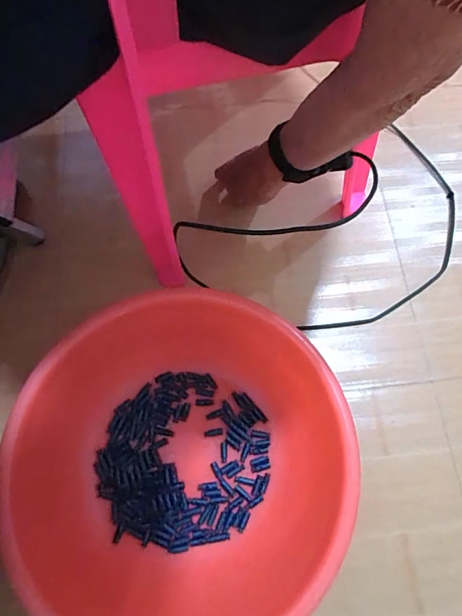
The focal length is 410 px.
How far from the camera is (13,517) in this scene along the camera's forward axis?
0.40 meters

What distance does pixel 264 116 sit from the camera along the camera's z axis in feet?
2.25

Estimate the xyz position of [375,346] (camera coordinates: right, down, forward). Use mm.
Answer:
(200, 53, 557)

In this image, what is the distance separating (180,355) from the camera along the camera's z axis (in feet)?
1.71

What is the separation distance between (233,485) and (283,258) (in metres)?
0.32

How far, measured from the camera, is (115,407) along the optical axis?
0.52 m

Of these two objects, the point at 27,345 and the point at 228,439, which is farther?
the point at 27,345

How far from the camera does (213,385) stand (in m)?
0.53

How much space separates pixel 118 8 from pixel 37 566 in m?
0.47

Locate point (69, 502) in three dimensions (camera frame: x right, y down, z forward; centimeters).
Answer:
(-17.6, 21.3, 45.6)

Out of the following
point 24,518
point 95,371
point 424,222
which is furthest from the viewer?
point 424,222

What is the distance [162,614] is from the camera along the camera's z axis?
408mm

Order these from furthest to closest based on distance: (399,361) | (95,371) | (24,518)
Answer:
(399,361) → (95,371) → (24,518)

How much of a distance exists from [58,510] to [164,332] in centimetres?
21.9

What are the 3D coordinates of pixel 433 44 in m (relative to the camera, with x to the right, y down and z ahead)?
(0.121, -0.158, 0.237)

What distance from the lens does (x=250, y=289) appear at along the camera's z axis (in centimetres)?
58.4

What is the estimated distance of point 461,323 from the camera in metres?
0.56

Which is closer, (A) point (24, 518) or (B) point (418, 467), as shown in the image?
(A) point (24, 518)

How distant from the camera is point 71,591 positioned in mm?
409

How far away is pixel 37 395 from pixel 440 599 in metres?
0.49

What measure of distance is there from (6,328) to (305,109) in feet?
1.56

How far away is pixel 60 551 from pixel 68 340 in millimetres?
214

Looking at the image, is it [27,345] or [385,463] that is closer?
[385,463]
